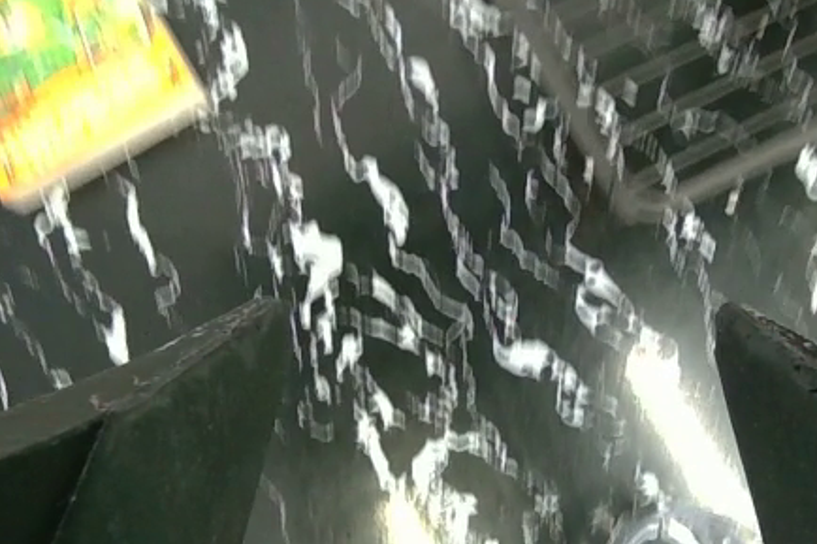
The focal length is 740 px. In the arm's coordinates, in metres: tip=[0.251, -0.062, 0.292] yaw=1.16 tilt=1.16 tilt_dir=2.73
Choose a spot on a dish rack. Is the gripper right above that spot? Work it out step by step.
Dish rack: at (703, 55)
Spot straight below the gripper: (511, 402)
Gap right in the picture ≈ 0.122 m
Gap up in the picture ≈ 0.221 m
Picture right, in the arm's axes = (cos(yaw), sin(yaw)) = (cos(1.16), sin(1.16)) = (0.399, 0.917)
Picture up, in the arm's axes = (-sin(yaw), cos(yaw)) = (-0.917, 0.399)
Move = gap right × picture right + gap up × picture up = 0.122 × (0.399, 0.917) + 0.221 × (-0.917, 0.399) = (-0.154, 0.200) m
Goal = tip + move = (0.251, -0.062) + (-0.154, 0.200) = (0.097, 0.138) m
Distance to move = √((-0.154)² + 0.200²) = 0.252 m
Lined up (within 0.02 m)? 0.252 ≥ 0.02, so no
